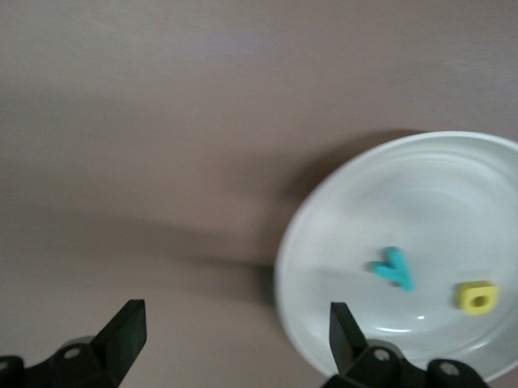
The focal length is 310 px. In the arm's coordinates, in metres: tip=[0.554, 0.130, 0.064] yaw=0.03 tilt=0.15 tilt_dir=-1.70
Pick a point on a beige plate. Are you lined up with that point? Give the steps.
Beige plate: pixel (422, 195)
Where the gripper would land: (247, 252)
Offset right in the image: about 0.119 m
Offset up in the image: about 0.044 m
Image right, in the arm's axes = (cos(yaw), sin(yaw)) = (cos(0.03), sin(0.03)) = (1.000, 0.030)
Image up, in the arm's axes = (-sin(yaw), cos(yaw)) = (-0.030, 1.000)
Move = offset right * image right + offset up * image up = 0.119 * (1.000, 0.030) + 0.044 * (-0.030, 1.000) = (0.118, 0.048) m
Target = tip + move = (0.554, 0.130) + (0.118, 0.048) = (0.672, 0.178) m
Distance to move = sqrt(0.118^2 + 0.048^2) = 0.127 m
Lined up (within 0.02 m)? 0.127 >= 0.02, so no
